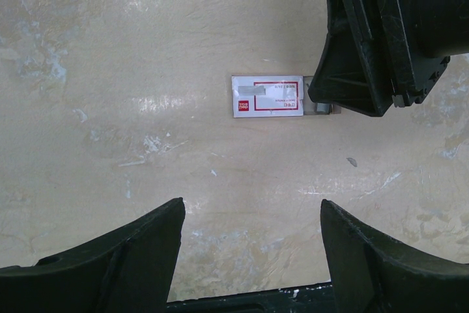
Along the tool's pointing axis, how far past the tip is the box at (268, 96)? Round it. 14cm more.
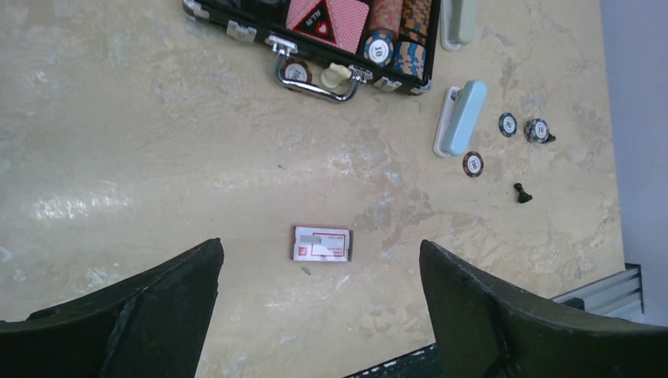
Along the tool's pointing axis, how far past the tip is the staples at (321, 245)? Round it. 14cm more.
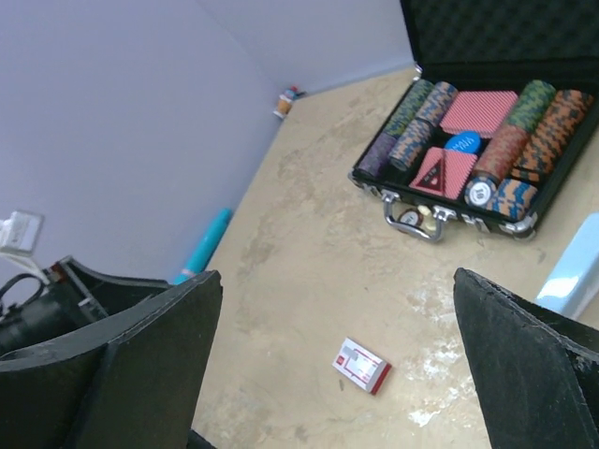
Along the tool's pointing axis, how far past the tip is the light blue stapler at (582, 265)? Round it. 13cm more.
